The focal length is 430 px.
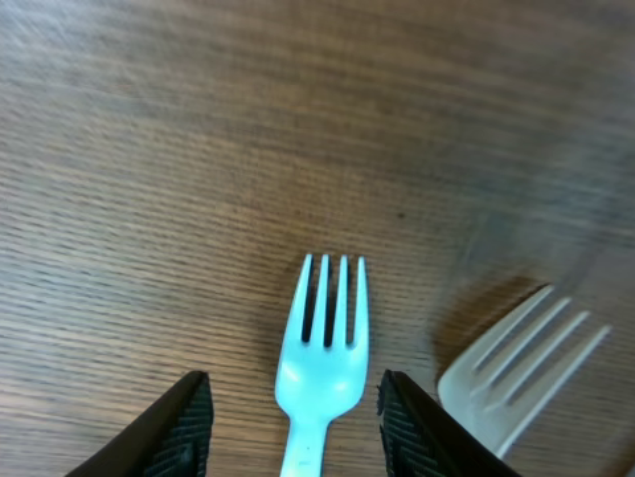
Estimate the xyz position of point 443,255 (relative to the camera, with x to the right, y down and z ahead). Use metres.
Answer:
(0.035, 0.005, 0.122)

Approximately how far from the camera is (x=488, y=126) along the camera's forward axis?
0.355ft

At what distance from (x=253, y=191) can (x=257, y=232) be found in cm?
1.1

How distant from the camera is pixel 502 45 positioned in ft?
0.331

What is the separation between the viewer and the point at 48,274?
0.110 metres

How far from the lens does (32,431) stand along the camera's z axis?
0.130 metres

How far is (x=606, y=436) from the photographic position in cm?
16.1

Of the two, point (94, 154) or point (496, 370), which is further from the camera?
point (496, 370)

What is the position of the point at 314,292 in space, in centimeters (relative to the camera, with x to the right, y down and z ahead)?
(-0.1, 1.5, 12.1)

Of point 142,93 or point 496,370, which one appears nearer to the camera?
point 142,93

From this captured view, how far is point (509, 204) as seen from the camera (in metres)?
0.118

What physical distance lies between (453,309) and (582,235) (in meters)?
0.042

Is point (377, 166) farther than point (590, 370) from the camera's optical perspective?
No

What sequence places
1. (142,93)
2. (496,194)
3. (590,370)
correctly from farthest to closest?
1. (590,370)
2. (496,194)
3. (142,93)

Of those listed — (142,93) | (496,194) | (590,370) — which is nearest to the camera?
(142,93)

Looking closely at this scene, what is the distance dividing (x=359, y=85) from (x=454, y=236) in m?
0.049

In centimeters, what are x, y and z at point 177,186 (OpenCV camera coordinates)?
(-3.5, -1.3, 10.5)

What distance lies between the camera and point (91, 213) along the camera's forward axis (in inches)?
4.14

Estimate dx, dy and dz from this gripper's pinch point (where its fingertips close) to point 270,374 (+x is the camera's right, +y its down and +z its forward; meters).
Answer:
(-0.010, 0.008, 0.037)

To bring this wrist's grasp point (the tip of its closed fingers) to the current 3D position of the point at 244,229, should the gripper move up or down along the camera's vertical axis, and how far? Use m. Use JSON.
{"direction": "up", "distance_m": 0.036}

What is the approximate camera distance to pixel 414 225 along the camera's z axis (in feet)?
0.384

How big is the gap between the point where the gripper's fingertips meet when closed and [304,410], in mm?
33

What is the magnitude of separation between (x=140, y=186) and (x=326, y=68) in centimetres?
5.3

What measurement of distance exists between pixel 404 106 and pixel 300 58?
27 mm

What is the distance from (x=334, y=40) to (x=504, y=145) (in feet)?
0.166

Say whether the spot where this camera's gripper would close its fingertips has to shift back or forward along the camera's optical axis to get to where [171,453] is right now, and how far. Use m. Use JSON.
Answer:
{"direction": "back", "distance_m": 0.028}

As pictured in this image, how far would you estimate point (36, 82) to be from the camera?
92 mm
